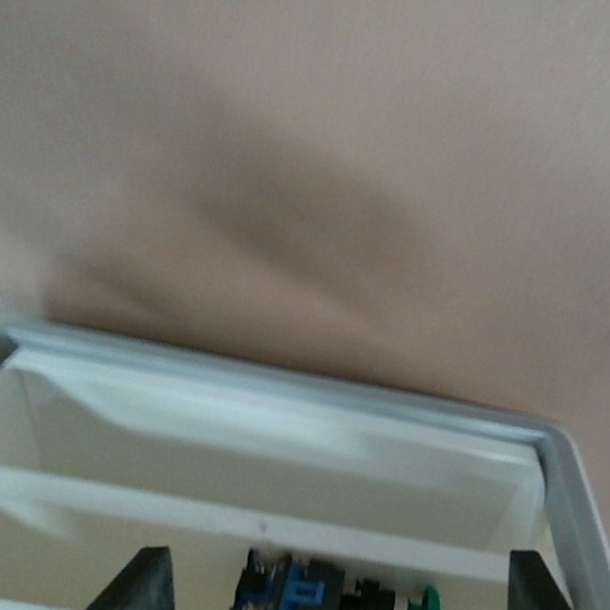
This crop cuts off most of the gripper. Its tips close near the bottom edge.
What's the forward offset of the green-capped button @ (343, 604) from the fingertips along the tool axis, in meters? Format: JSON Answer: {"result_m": 0.048}
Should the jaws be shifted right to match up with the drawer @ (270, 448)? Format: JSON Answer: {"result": false}
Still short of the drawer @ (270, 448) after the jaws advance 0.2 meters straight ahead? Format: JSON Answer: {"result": false}
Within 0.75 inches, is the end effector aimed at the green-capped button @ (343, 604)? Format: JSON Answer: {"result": false}
